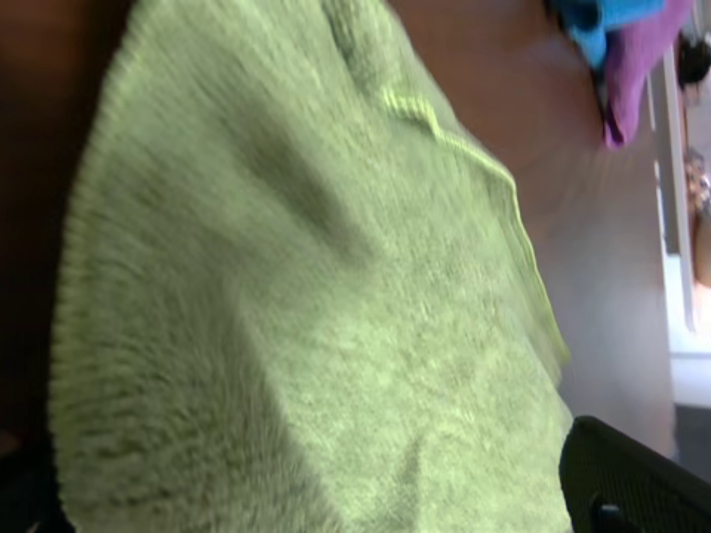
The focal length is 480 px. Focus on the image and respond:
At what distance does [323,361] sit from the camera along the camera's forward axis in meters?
0.144

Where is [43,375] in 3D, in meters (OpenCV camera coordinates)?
(-0.059, 0.021, 0.089)

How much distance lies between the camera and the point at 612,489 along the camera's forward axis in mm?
79

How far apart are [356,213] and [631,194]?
21.92 inches

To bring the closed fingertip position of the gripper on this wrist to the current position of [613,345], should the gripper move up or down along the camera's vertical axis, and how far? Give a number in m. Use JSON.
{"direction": "down", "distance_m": 0.045}

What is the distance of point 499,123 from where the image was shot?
27.0 centimetres

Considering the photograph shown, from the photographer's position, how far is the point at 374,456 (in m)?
0.161

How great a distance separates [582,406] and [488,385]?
214mm

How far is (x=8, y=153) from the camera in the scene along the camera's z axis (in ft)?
0.280

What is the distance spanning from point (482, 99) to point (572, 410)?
24.5 centimetres

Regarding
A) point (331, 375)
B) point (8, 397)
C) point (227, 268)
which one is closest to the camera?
point (8, 397)

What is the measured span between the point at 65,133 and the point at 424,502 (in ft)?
0.548

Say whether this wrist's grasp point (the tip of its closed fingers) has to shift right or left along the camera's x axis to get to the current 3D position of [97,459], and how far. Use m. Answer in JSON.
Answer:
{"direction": "left", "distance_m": 0.042}

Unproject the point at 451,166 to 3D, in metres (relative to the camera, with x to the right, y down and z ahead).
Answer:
(0.042, -0.044, 0.212)

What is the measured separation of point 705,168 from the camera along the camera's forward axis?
3.408 ft

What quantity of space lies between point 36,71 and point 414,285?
0.434 feet

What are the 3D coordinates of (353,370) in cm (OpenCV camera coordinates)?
(-0.1, 3.3, 15.4)

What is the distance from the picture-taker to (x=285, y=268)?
13.2 cm

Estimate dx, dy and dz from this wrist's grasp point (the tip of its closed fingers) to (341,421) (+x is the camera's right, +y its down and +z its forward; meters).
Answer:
(0.000, 0.014, 0.054)

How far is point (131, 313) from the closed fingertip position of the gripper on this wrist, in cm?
4.8

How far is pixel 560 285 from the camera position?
348 mm

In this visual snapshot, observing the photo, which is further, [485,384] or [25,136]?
[485,384]

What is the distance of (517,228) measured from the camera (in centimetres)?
26.7

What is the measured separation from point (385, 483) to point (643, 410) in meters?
0.572

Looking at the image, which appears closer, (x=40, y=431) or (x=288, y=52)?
(x=40, y=431)

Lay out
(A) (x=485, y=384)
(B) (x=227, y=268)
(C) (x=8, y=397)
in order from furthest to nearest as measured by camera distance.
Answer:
1. (A) (x=485, y=384)
2. (B) (x=227, y=268)
3. (C) (x=8, y=397)

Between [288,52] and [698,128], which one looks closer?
[288,52]
